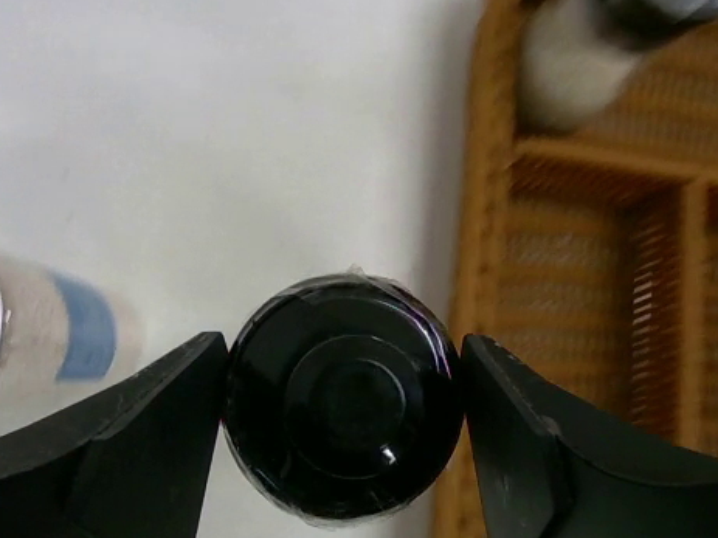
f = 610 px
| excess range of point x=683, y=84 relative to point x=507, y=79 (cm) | 6 |
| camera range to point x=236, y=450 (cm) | 14 |
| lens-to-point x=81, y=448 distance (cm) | 8 |
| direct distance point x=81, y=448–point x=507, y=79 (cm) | 26 |
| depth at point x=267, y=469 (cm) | 13 |
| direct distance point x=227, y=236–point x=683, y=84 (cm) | 27 |
